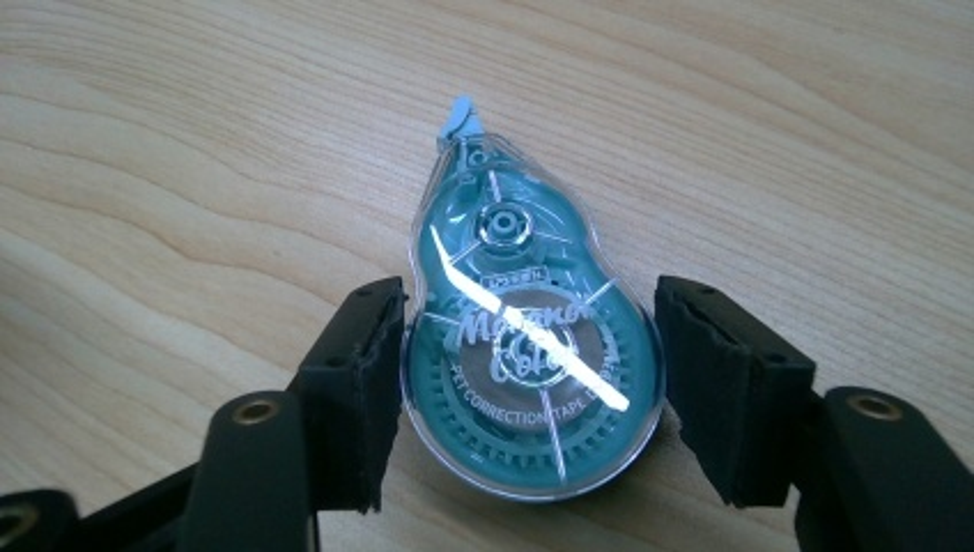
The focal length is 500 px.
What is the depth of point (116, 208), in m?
0.140
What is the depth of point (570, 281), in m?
0.083
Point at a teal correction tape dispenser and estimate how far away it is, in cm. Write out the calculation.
Position in the image: (531, 359)
Edges: (423, 205), (604, 482)
Size in the image = √((604 - 423)² + (482 - 205)²) = 331 px
Actual size ≈ 5.6 cm
Distance from the camera = focal length × actual size / size in the image = 500 × 5.6 / 331 = 8.5 cm
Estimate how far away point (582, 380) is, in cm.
7.8
